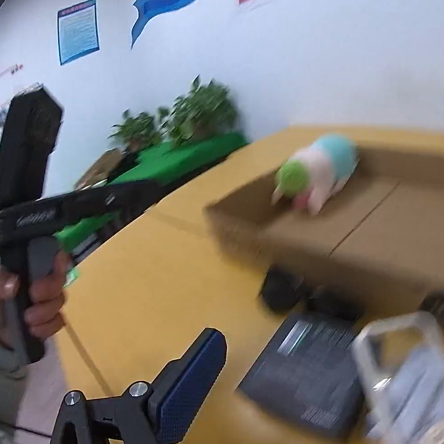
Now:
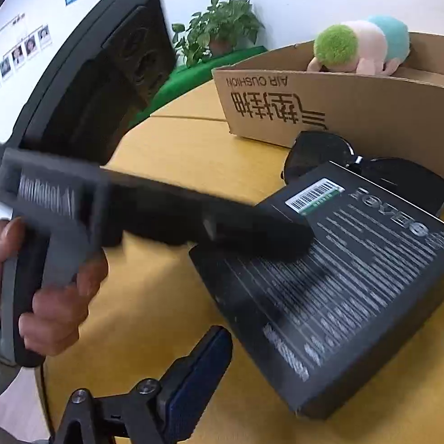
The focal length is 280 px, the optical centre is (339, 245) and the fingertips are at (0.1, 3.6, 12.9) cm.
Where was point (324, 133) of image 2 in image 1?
[285, 267]
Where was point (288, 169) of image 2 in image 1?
[261, 297]
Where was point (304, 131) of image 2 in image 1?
[271, 265]
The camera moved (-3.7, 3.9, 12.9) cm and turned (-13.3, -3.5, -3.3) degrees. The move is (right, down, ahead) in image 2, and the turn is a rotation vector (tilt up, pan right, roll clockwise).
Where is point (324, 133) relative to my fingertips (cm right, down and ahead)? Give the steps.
In image 1: (285, 267)
Lens distortion: too large to triangulate
Depth ≈ 21.1 cm
Right of the camera ≈ -1.2 cm
Down from the camera ≈ -9.0 cm
Offset = (right, down, depth) − fingertips = (-1.2, -9.0, 21.1) − (0.1, 3.6, 12.9) = (-1.3, -12.6, 8.2) cm
If I closed now, would that point be between the fingertips? no
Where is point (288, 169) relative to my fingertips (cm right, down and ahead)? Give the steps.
In image 1: (261, 297)
Lens distortion: too large to triangulate
Depth ≈ 21.3 cm
Right of the camera ≈ -4.0 cm
Down from the camera ≈ -6.0 cm
Offset = (right, down, depth) − fingertips = (-4.0, -6.0, 21.3) − (0.1, 3.6, 12.9) = (-4.1, -9.6, 8.4) cm
If I closed now, would that point be between the fingertips? no
